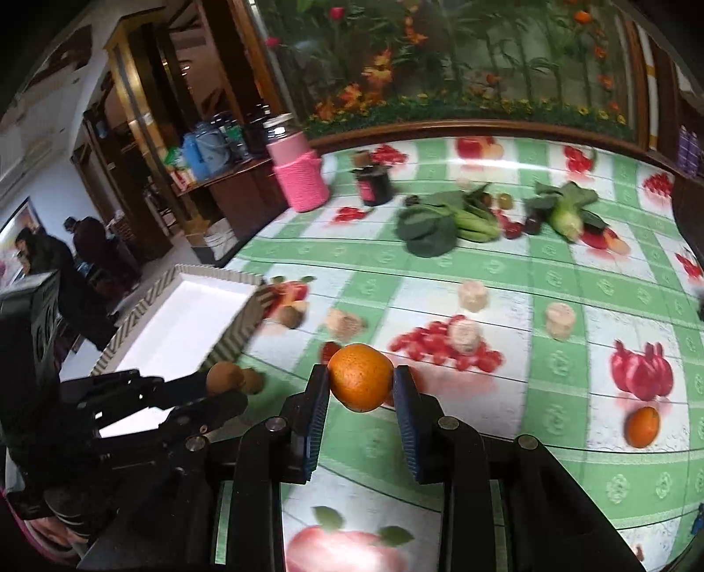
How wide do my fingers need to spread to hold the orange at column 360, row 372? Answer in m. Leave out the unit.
0.031
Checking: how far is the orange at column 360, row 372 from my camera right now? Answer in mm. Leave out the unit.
113
